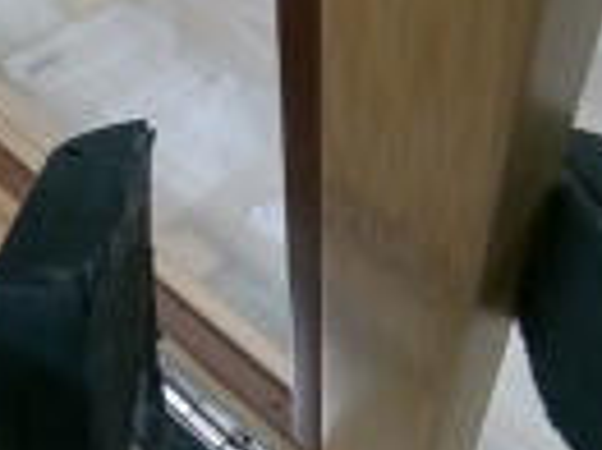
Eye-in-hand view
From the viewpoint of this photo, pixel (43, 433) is 7 cm away.
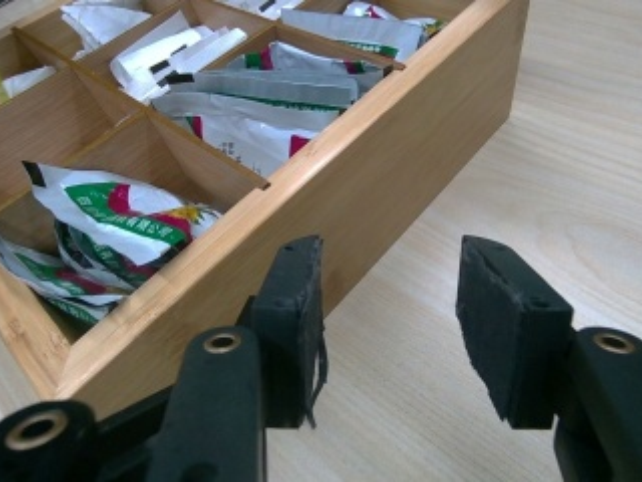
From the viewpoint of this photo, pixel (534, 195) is 20 cm away.
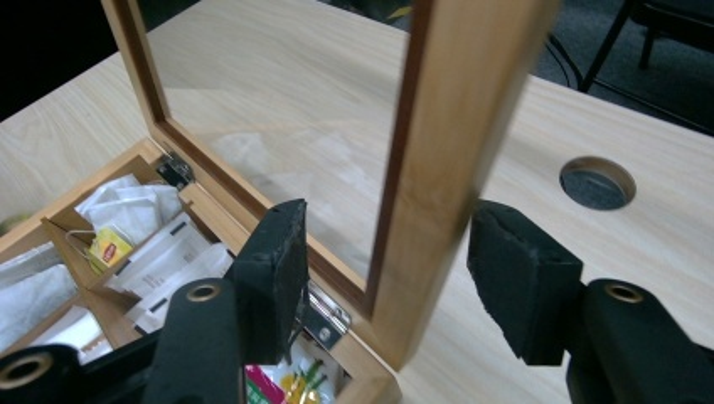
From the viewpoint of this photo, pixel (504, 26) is 7 cm away.
